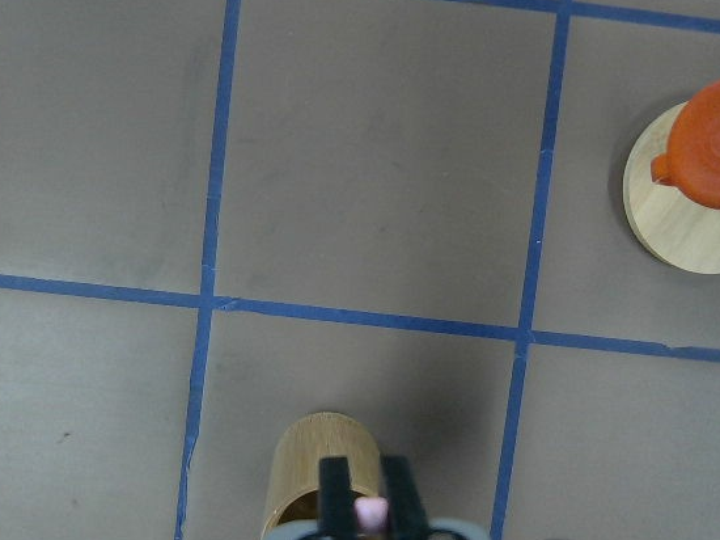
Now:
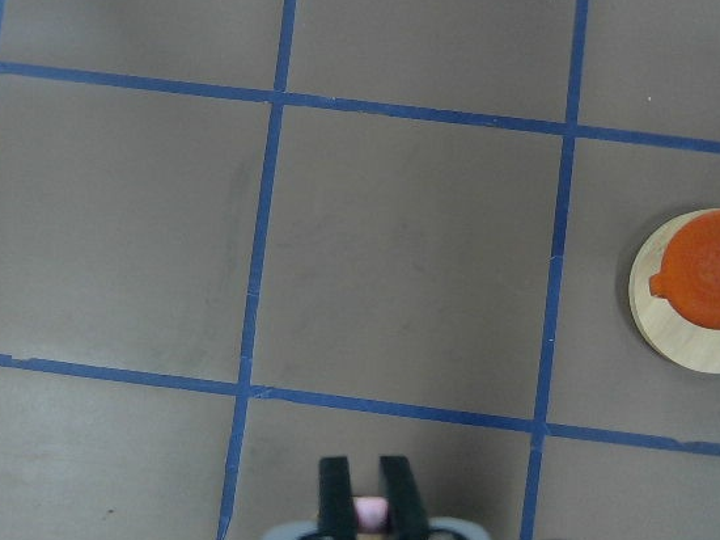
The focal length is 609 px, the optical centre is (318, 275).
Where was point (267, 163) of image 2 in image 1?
[226, 47]
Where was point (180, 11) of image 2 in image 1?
out of view
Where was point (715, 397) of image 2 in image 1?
[709, 300]
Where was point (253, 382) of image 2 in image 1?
[217, 292]
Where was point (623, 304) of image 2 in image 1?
[616, 202]
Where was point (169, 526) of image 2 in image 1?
[131, 447]
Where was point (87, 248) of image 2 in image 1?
[24, 147]
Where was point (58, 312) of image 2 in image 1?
out of view
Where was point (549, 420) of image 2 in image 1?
[534, 327]
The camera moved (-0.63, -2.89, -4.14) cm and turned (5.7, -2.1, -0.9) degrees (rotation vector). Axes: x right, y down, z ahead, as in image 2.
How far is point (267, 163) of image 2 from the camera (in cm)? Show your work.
In image 1: (226, 47)
Lens distortion: small
Without the rotation = (226, 47) rotated by (-5.7, 2.1, 0.9) degrees = (254, 114)
Shift in y = 114 − 163 = -49 px
Pixels from centre = 114 − 275 = -161 px
Depth = (focal length × move down − pixels from centre × move ahead) ÷ shift = (609 × (-2.89) − (-161) × (-4.14)) ÷ (-49) = (-1760.01 − 666.54) ÷ (-49) = -2426.55 ÷ (-49) = 49.5 cm
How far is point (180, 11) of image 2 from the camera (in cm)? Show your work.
In image 1: out of view, so can't triangulate
Depth by eye ≈ 49.6 cm
